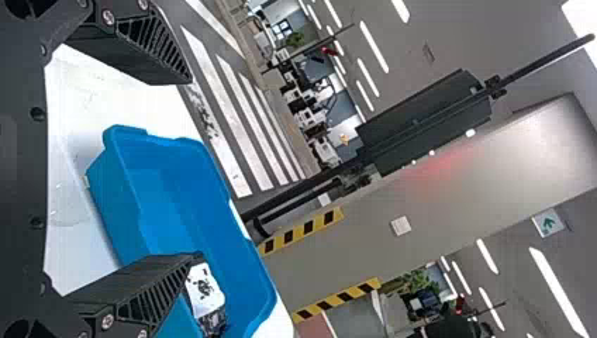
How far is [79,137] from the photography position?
0.406 m

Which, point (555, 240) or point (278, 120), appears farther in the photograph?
point (278, 120)

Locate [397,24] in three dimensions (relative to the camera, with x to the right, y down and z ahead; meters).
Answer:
(1.517, -2.299, 4.886)

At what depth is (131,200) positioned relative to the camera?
0.338 m

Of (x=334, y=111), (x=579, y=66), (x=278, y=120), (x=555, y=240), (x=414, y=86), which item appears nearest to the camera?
(x=579, y=66)

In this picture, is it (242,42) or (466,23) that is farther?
(242,42)

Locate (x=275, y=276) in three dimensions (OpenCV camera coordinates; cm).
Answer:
(-23.6, 91.9, 256.9)

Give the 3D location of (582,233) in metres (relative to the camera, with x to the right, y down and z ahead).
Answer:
(2.686, 0.632, 2.924)

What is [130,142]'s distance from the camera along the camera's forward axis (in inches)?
15.75

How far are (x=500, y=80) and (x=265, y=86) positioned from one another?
632.9cm

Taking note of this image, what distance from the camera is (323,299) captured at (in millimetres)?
2504

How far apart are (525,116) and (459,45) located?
149.8cm

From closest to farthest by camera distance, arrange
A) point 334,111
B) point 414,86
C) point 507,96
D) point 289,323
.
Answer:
point 289,323
point 507,96
point 414,86
point 334,111

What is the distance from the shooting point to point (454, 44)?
138.82 inches

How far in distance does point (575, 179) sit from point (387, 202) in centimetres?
133.6

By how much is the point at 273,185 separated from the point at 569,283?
3764mm

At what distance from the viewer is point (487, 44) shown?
9.549 feet

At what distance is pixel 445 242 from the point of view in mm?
2358

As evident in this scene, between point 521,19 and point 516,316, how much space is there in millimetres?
6075

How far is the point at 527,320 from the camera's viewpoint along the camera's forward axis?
5555 mm

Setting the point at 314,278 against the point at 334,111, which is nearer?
the point at 314,278

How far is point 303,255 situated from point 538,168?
1.909 metres

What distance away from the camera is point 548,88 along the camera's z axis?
242.7 cm
